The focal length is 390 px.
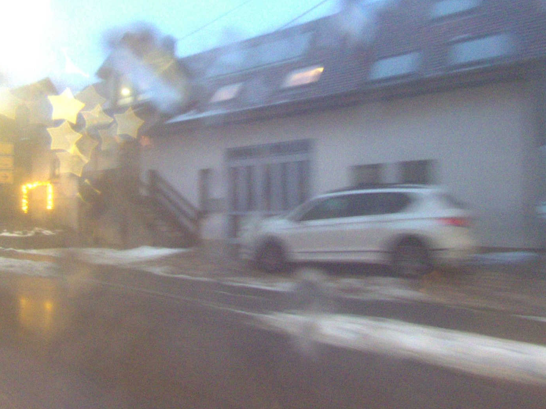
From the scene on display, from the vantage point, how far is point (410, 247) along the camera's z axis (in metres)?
7.13

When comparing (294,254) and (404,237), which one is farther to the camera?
(294,254)

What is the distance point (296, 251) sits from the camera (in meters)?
8.01

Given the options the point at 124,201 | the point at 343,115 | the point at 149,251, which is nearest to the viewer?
the point at 343,115

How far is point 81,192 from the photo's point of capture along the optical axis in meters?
13.1

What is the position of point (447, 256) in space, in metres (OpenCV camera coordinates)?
(2.95, 0.85, 6.94)

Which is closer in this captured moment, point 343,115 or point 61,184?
point 343,115

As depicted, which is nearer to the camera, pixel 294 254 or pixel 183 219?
pixel 294 254

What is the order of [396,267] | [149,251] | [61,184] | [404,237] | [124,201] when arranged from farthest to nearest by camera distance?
[61,184] > [124,201] > [149,251] > [396,267] > [404,237]

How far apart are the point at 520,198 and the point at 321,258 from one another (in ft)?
14.6

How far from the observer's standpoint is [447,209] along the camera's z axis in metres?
7.00

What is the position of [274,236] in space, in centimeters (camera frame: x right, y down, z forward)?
(2, 64, 816)

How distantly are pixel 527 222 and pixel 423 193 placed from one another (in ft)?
9.56

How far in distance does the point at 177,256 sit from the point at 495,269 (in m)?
7.43

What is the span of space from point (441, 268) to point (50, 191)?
51.3 feet

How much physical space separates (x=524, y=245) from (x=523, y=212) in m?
0.65

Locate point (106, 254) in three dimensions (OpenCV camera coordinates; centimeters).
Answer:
(-506, 147, 1157)

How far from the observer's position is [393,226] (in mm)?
7233

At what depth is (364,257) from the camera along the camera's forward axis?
24.5 feet

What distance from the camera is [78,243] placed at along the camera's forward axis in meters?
13.2

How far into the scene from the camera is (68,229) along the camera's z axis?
1546 centimetres

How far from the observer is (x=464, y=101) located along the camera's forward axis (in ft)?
29.7

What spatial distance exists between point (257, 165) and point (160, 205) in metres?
3.07
